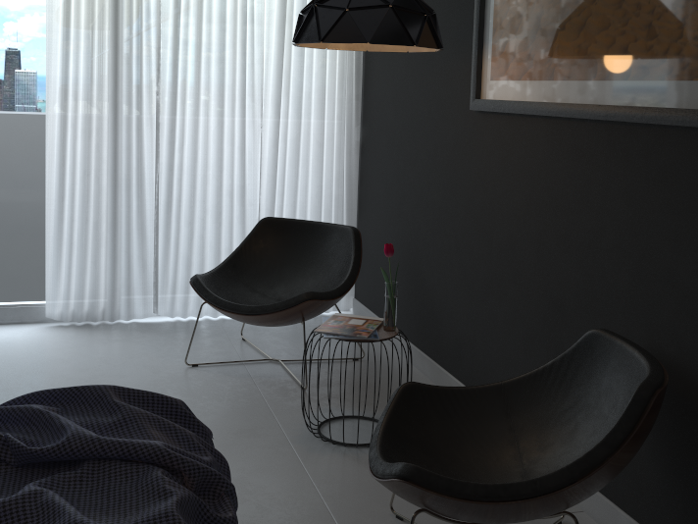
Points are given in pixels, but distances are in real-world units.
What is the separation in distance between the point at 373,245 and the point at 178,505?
136 inches

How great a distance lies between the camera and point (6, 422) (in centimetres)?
210

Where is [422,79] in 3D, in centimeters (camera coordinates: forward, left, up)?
(435, -37, 93)

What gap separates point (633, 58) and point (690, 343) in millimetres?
888

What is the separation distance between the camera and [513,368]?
3527 mm

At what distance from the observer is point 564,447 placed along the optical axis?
2.63m

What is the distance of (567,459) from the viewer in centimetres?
257

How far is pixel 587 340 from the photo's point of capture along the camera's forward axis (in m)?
2.75

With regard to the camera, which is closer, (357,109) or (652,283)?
(652,283)

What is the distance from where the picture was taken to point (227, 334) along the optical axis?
16.3 ft

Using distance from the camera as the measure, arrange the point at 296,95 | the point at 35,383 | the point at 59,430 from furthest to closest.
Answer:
the point at 296,95, the point at 35,383, the point at 59,430

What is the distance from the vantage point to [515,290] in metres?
3.49

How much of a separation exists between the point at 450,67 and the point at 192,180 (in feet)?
5.86

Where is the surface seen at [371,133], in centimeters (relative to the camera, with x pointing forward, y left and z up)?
(513, -13, 76)

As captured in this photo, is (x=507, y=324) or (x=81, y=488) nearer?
(x=81, y=488)

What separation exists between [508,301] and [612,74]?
1.10 metres

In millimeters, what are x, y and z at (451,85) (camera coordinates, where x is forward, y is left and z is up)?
(4009, -481, 825)

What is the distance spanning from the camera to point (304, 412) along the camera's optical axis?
141 inches

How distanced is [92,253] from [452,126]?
89.5 inches

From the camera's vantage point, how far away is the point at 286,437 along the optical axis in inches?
141

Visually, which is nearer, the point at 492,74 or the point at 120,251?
the point at 492,74

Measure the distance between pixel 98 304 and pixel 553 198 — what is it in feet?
9.59

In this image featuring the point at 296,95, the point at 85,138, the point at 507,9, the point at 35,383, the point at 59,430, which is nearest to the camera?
the point at 59,430
